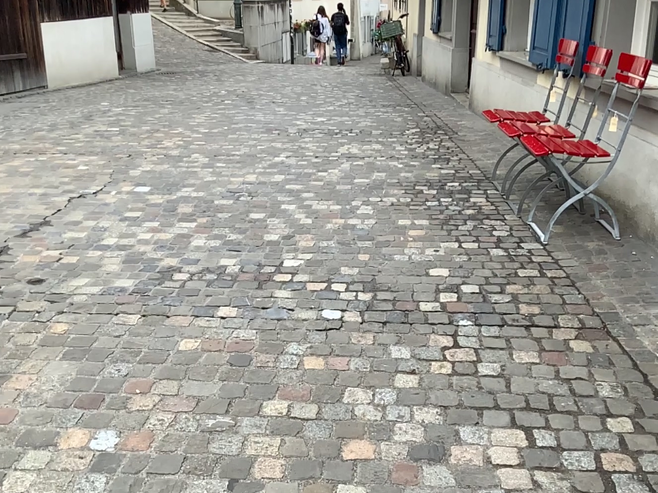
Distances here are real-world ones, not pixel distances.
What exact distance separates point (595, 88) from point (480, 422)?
2.56 m

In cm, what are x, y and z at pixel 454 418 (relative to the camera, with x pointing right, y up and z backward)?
(40, -55, -248)

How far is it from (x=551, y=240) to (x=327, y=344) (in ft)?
5.48

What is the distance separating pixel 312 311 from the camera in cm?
327

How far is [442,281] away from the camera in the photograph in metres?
3.59

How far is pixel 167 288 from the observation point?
3.50m

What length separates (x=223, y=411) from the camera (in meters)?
2.52

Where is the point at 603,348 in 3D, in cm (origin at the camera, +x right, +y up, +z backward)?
(103, -38, -293)

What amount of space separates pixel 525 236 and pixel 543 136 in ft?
1.74

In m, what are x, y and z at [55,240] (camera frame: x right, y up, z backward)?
(-1.42, 0.03, -4.15)

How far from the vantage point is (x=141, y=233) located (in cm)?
429

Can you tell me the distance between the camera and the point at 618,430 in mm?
2419

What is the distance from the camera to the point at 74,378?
2.73 m

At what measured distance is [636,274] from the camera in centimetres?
361

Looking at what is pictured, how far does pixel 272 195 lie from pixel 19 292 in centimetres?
192

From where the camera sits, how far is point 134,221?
4.48 meters
